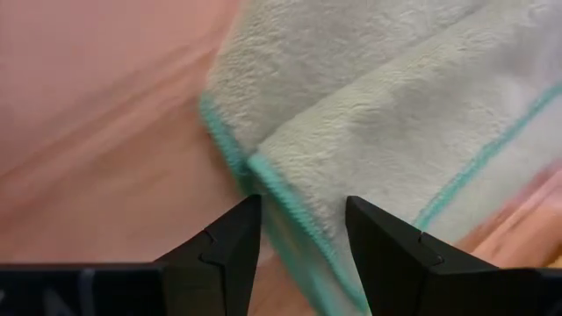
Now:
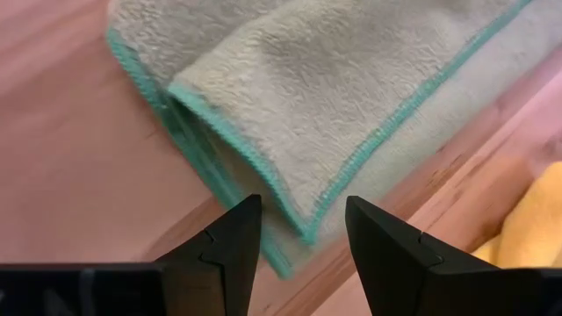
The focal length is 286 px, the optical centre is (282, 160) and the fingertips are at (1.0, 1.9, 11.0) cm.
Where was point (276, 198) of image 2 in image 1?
[328, 263]
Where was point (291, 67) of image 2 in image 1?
[371, 134]
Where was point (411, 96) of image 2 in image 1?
[473, 158]
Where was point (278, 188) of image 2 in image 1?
[331, 253]
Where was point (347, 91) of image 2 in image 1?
[414, 152]
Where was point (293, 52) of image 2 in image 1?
[376, 120]
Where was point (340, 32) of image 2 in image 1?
[417, 100]
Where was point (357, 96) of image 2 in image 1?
[423, 156]
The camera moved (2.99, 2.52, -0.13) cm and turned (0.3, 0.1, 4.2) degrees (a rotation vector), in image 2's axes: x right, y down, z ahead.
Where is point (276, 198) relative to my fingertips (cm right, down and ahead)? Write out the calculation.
Match in image 1: (328, 263)
Lens distortion: small
With the camera's turn undone = (328, 263) rotated by (-0.3, -0.1, -4.2) degrees = (335, 261)
Disparity in y = 261 - 198 = 63 px
Pixels from centre = 261 - 160 = 101 px
Depth = (focal length · move down - pixels from centre · move ahead) / disparity = (286 · 2.52 - 101 · (-0.13)) / 63 = (720.72 - (-13.13)) / 63 = 733.85 / 63 = 11.6 cm
Right of the camera = (x - centre x) · depth / focal length = (276 - 282) · 11.6 / 286 = -0.2 cm
Down from the camera = (y - centre y) · depth / focal length = (198 - 160) · 11.6 / 286 = 1.5 cm
Offset = (right, down, depth) - fingertips = (-0.2, 1.5, 11.6) - (1.0, 1.9, 11.0) = (-1.2, -0.4, 0.6) cm
Between the fingers? maybe
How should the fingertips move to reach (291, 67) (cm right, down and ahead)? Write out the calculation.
Match in image 1: (371, 134)
Lens distortion: small
With the camera's turn undone = (371, 134) rotated by (-0.3, -0.1, -4.2) degrees = (368, 129)
Disparity in x = 368 - 291 = 77 px
Pixels from centre = 368 - 282 = 86 px
Depth = (focal length · move right - pixels from centre · move ahead) / disparity = (286 · 2.99 - 86 · (-0.13)) / 77 = (855.14 - (-11.18)) / 77 = 866.32 / 77 = 11.3 cm
Right of the camera = (x - centre x) · depth / focal length = (291 - 282) · 11.3 / 286 = 0.4 cm
Down from the camera = (y - centre y) · depth / focal length = (67 - 160) · 11.3 / 286 = -3.7 cm
Offset = (right, down, depth) - fingertips = (0.4, -3.7, 11.3) - (1.0, 1.9, 11.0) = (-0.6, -5.6, 0.3) cm
Between the fingers? no
